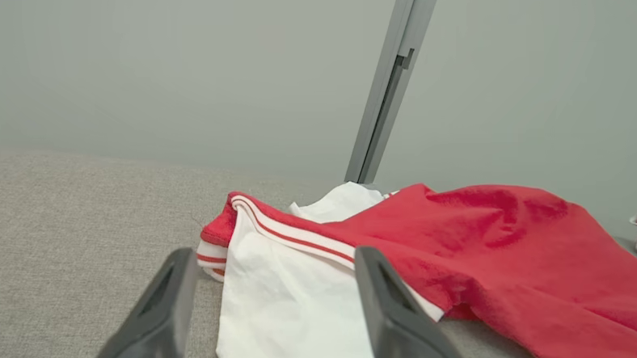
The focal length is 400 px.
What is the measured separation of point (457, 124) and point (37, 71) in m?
0.751

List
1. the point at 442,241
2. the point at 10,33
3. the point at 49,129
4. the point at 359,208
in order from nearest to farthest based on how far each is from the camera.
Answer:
the point at 442,241 < the point at 359,208 < the point at 10,33 < the point at 49,129

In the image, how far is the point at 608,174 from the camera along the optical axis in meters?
0.936

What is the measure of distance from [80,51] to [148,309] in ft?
2.252

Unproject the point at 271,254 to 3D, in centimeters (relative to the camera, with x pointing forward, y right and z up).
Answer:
(24.8, -3.0, -4.8)

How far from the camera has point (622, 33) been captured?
2.614ft

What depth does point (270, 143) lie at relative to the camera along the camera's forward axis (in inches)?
29.68

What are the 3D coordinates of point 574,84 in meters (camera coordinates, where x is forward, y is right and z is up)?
(0.825, 0.490, 0.179)

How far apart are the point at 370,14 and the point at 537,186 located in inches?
21.04

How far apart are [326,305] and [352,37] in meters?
0.561

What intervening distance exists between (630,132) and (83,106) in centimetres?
108.2

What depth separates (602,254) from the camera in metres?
0.368

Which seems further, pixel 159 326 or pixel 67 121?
pixel 67 121

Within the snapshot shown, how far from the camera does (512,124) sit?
33.08 inches

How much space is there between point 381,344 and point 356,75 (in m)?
0.690

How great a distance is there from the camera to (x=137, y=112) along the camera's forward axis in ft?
2.243

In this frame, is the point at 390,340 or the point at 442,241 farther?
the point at 442,241

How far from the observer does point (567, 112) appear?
84.9 cm

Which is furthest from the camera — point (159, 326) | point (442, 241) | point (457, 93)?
point (457, 93)

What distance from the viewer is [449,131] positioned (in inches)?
32.50

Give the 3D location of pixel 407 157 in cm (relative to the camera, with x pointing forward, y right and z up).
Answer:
(83.4, 17.6, 4.1)

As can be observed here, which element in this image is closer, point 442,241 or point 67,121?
point 442,241

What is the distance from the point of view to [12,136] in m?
0.653
